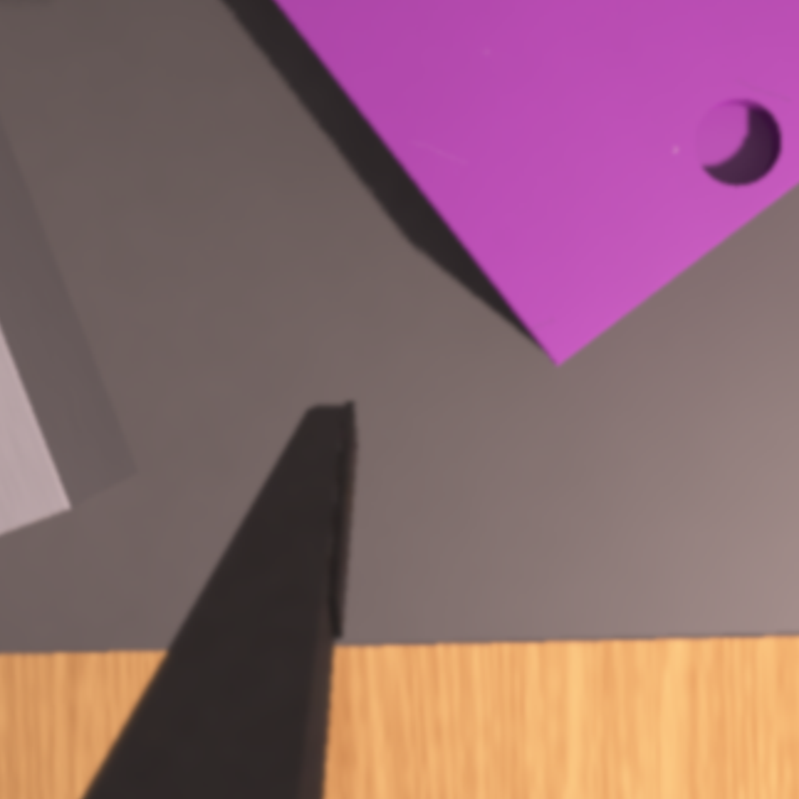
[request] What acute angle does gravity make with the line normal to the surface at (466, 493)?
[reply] 0 deg
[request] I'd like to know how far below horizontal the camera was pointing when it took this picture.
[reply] 82 deg
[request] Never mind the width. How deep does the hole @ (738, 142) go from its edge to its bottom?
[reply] 7 millimeters
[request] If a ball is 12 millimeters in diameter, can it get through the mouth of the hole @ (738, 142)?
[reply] Yes
